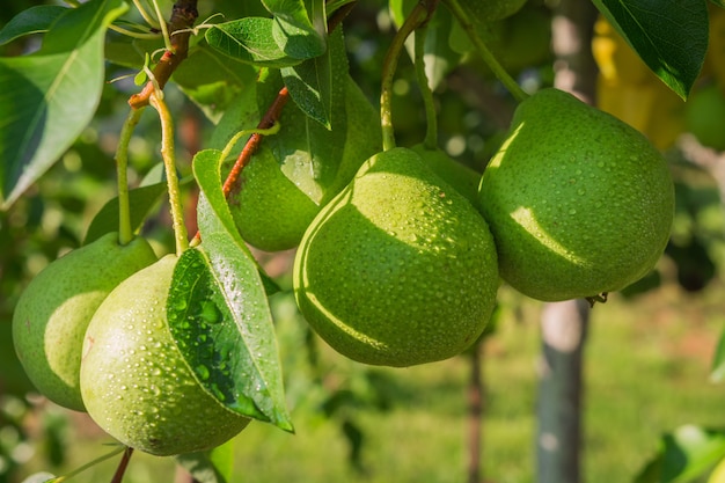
How big is the cluster of pear @ (365, 268) along its longest side? Answer: Around 261 mm.
Judging by the image, how wide do you think the pear stem @ (170, 170) is? Answer: Around 4 mm.
Determine whether the green pear @ (397, 266) is wider than 100 mm. True or false? Answer: False.
